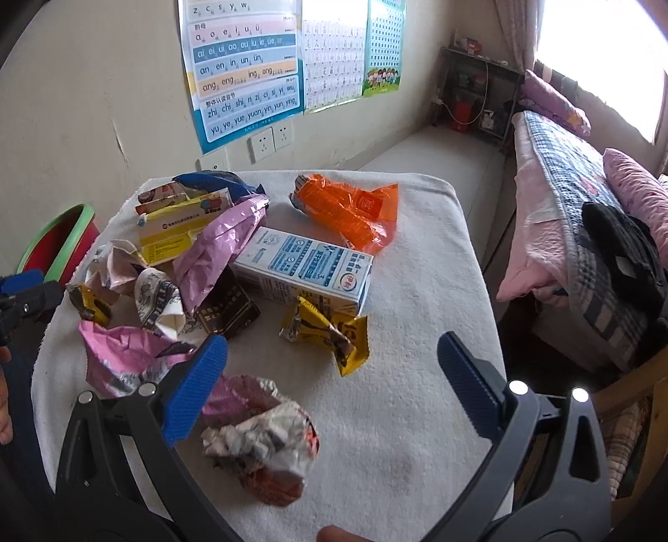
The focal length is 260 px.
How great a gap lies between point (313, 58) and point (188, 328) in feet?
2.88

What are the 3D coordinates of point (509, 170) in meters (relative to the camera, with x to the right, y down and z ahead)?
(1.049, -0.545, 1.186)

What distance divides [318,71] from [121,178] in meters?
0.71

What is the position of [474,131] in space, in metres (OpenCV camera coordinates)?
(1.204, -1.111, 1.727)

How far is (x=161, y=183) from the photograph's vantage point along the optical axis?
376 mm

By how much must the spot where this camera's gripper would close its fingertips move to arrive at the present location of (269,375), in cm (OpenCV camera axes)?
(-5.1, 5.3, 5.6)

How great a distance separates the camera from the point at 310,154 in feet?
3.04

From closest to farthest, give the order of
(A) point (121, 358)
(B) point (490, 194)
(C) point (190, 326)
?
(A) point (121, 358) → (C) point (190, 326) → (B) point (490, 194)

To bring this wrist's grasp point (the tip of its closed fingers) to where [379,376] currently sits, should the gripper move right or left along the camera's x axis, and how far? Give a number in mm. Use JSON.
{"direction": "right", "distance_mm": 36}

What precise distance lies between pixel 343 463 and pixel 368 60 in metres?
1.27

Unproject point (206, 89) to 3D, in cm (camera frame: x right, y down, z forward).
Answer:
(-30.9, -42.2, 46.6)

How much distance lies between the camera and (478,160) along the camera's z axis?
1.46 meters

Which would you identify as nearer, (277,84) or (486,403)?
(486,403)

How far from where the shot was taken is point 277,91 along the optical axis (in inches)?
25.24

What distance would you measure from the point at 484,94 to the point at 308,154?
1.79 metres

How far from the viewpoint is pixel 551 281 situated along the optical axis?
0.770ft

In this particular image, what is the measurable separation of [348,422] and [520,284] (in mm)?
288

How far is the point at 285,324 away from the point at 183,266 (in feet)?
0.34

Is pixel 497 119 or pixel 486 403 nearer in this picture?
pixel 486 403

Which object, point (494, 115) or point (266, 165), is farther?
point (494, 115)

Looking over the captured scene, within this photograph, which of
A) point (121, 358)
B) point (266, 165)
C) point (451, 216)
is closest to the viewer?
point (121, 358)

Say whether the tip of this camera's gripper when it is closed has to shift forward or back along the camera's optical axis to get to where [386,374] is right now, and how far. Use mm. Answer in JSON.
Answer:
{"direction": "forward", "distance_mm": 58}

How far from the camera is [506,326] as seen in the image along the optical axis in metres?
0.32

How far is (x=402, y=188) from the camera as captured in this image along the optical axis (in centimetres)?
34.6

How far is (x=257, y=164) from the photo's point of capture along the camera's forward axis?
0.75m

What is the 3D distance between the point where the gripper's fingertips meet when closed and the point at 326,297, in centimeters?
6.4

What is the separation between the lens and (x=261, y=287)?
8.64 inches
